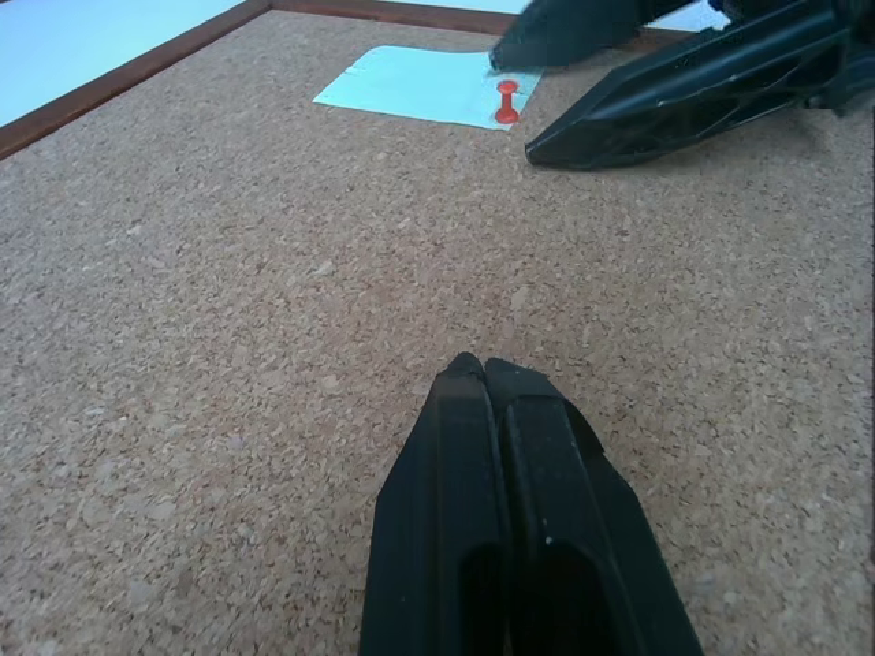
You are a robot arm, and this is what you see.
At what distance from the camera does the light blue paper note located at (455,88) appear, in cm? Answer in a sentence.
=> From the lens, the light blue paper note located at (455,88) is about 19.5cm away.
